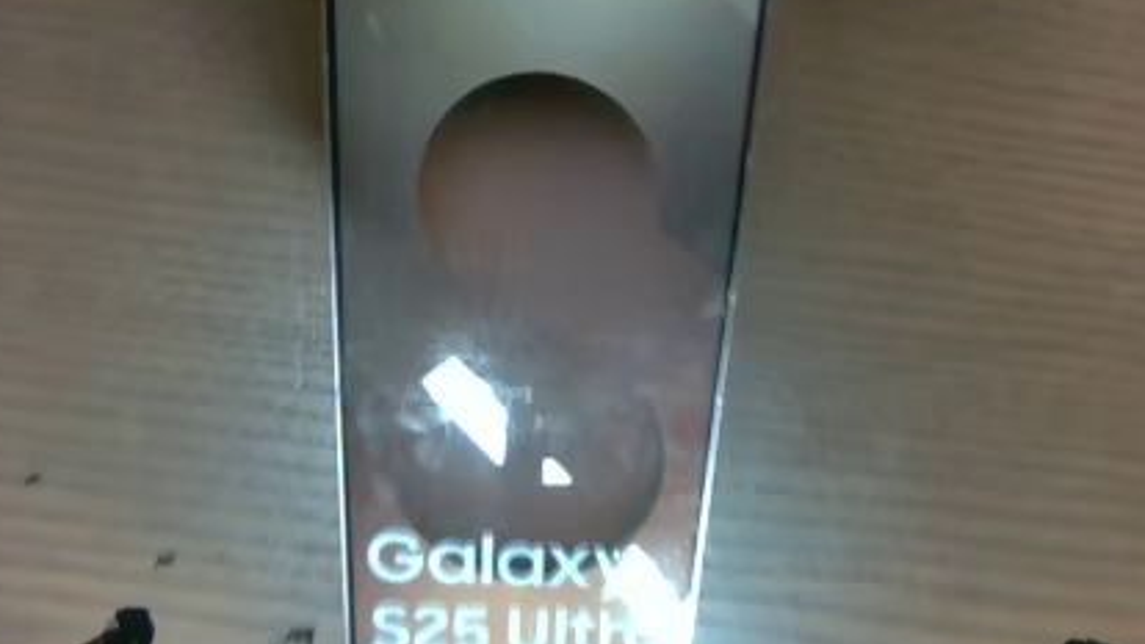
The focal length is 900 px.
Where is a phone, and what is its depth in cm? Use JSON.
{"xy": [546, 17], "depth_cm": 15.5}
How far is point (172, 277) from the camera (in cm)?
17.5
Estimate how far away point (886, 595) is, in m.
0.222
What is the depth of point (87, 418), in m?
0.183
